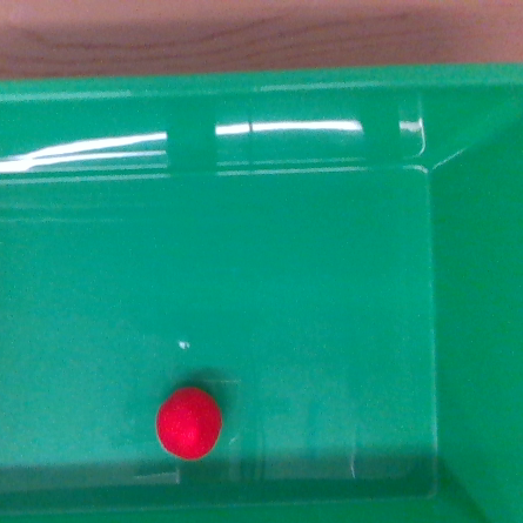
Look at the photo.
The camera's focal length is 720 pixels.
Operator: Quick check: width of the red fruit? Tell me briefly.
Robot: About 29 mm.
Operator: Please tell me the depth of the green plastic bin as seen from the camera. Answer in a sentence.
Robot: It's roughly 325 mm from the lens.
